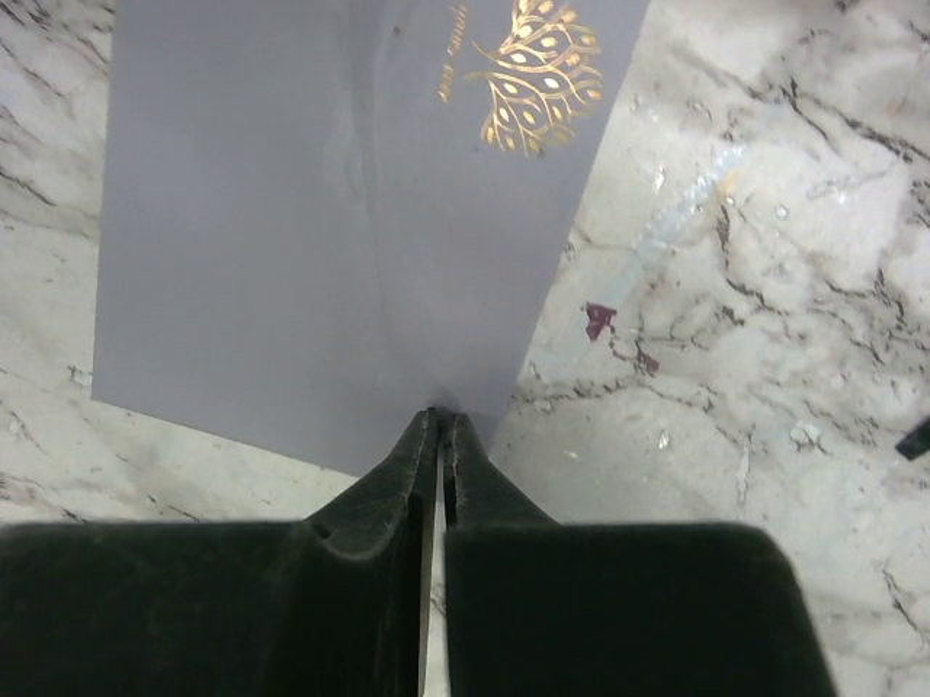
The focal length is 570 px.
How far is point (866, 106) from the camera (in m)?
0.120
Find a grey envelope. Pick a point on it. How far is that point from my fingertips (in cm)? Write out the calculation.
Where the fingertips would meet: pixel (447, 427), depth ≈ 14.9 cm
Grey envelope: pixel (343, 182), depth ≈ 13.4 cm
Forward = object depth - fingertip depth = 13.4 - 14.9 = -1.5 cm
Right of the fingertips ≈ -2.4 cm
Down from the fingertips ≈ -6.0 cm
Distance = sqrt(forward^2 + right^2 + down^2) = sqrt((-1.5)^2 + (-2.4)^2 + (-6.0)^2) = 6.6 cm
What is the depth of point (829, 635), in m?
0.166
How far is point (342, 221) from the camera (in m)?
0.137
